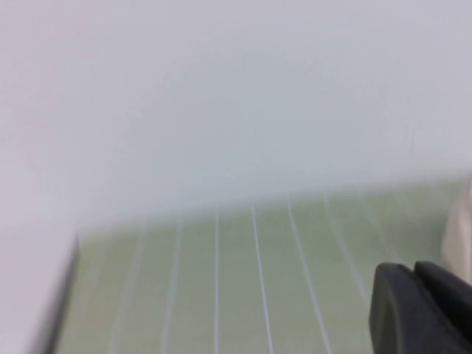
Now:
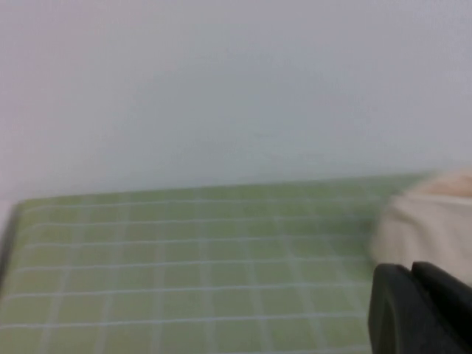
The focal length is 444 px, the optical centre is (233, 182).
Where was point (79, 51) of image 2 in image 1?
[135, 77]
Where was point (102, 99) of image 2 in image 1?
[158, 123]
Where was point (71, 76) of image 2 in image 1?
[129, 102]
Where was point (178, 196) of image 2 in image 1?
[236, 215]
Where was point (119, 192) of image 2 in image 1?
[179, 215]
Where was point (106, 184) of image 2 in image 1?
[166, 207]
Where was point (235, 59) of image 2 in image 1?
[285, 71]
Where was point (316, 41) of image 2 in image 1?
[367, 45]
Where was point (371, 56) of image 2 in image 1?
[427, 55]
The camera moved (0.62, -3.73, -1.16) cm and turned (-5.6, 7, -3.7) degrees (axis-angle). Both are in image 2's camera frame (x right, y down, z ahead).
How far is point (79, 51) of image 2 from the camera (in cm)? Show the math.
In image 1: (135, 77)
Lens distortion: small
Without the rotation = (135, 77) rotated by (5.6, -7, 3.7) degrees = (81, 17)
Shift in y = 17 - 51 = -34 px
Pixels from centre = 17 - 182 = -165 px
Depth = (focal length * move down - pixels from centre * move ahead) / shift = (444 * (-3.73) - (-165) * (-1.16)) / (-34) = (-1656.12 - 191.4) / (-34) = -1847.52 / (-34) = 54.3 cm
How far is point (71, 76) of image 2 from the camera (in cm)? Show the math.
In image 1: (129, 102)
Lens distortion: small
Without the rotation = (129, 102) rotated by (5.6, -7, 3.7) degrees = (74, 43)
Shift in y = 43 - 76 = -33 px
Pixels from centre = 43 - 182 = -139 px
Depth = (focal length * move down - pixels from centre * move ahead) / shift = (444 * (-3.73) - (-139) * (-1.16)) / (-33) = (-1656.12 - 161.24) / (-33) = -1817.36 / (-33) = 55.1 cm
